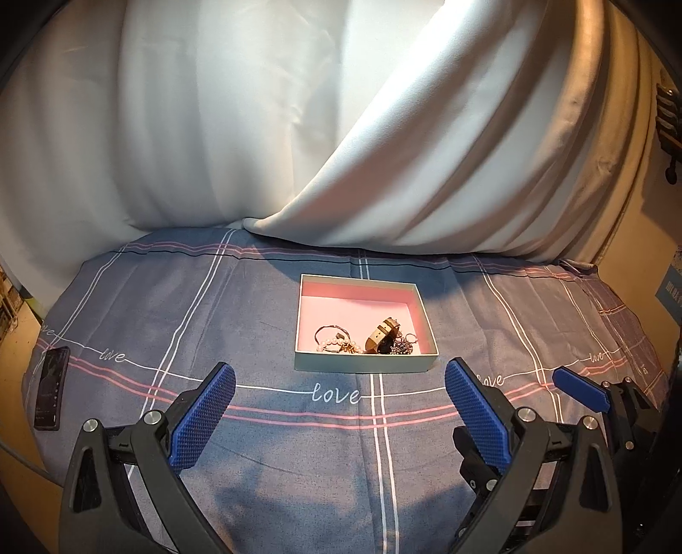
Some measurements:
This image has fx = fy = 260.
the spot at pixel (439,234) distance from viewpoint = 18.1 inches
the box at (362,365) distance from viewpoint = 13.4 inches
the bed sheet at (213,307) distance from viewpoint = 16.1 inches
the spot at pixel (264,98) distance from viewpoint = 12.9 inches
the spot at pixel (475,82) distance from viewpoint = 8.9 inches
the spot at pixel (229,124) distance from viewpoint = 13.3 inches
